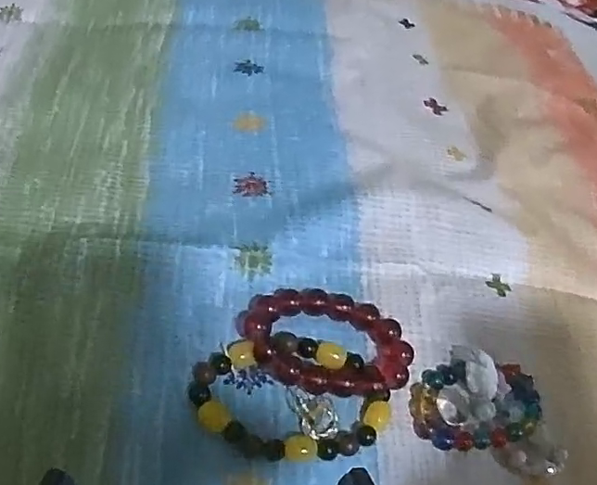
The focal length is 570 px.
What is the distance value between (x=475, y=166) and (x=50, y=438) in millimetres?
309

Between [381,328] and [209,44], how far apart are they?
0.250 metres

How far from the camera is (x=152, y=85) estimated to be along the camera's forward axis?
0.361 metres

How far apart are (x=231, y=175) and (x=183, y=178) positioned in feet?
0.090

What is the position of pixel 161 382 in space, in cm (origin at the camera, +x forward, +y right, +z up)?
(23.6, -5.9, -6.0)

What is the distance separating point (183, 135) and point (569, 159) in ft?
0.975

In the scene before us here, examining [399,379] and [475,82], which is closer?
[399,379]

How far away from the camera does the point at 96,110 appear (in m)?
0.335

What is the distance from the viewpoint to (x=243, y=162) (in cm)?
33.1

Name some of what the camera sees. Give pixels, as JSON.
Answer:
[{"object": "multicoloured glass-bead bracelet", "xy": [472, 408]}, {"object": "red beaded bracelet", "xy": [323, 335]}, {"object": "yellow-and-dark beaded bracelet", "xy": [286, 422]}]

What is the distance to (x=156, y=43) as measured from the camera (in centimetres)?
39.2

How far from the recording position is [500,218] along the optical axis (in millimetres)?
345

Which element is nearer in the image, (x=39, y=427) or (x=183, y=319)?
(x=39, y=427)

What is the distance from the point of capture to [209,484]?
0.702ft

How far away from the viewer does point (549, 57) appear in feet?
1.748

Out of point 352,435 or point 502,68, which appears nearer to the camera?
point 352,435

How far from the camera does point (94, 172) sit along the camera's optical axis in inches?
11.95

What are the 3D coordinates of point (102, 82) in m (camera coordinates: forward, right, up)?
(0.353, -0.125, 0.109)
